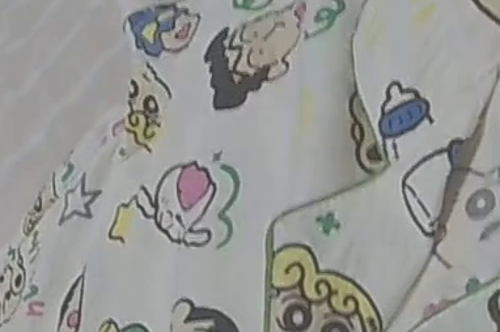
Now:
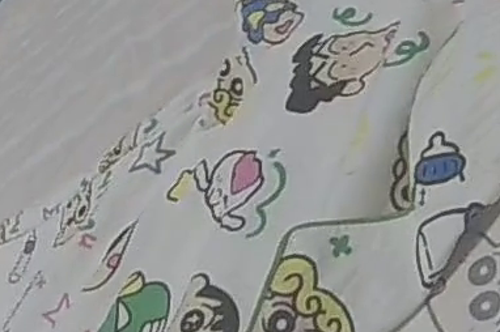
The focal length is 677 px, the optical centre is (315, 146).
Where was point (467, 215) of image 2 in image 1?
[450, 153]
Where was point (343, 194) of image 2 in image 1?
[308, 173]
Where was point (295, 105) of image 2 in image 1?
[222, 103]
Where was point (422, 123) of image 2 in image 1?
[370, 79]
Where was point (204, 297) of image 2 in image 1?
[194, 321]
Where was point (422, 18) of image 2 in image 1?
out of view
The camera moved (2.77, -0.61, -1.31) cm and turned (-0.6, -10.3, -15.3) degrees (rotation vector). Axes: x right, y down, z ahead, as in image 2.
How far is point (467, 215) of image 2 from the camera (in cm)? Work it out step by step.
Match in image 1: (450, 153)
Lens distortion: small
Corrected for the turn = (450, 153) rotated by (0.6, 10.3, 15.3) degrees = (575, 200)
Parallax in x = 575 - 467 = 108 px
Pixels from centre = 575 - 315 = 260 px
Depth = (focal length * move right - pixels from centre * move ahead) / parallax = (677 * 2.77 - 260 * (-1.31)) / 108 = (1875.29 - (-340.6)) / 108 = 2215.89 / 108 = 20.5 cm
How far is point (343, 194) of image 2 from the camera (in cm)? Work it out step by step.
Match in image 1: (308, 173)
Lens distortion: small
Corrected for the turn = (308, 173) rotated by (0.6, 10.3, 15.3) degrees = (423, 180)
Parallax in x = 423 - 343 = 80 px
Pixels from centre = 423 - 315 = 108 px
Depth = (focal length * move right - pixels from centre * move ahead) / parallax = (677 * 2.77 - 108 * (-1.31)) / 80 = (1875.29 - (-141.48)) / 80 = 2016.77 / 80 = 25.2 cm
